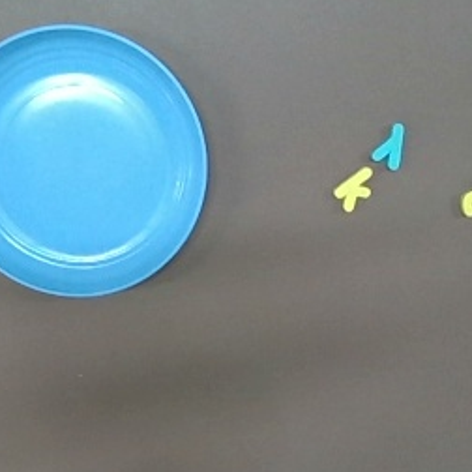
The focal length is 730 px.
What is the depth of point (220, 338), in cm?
60.7
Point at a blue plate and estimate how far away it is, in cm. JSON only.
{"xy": [72, 156], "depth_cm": 55.2}
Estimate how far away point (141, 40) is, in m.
0.531
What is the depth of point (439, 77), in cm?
54.5
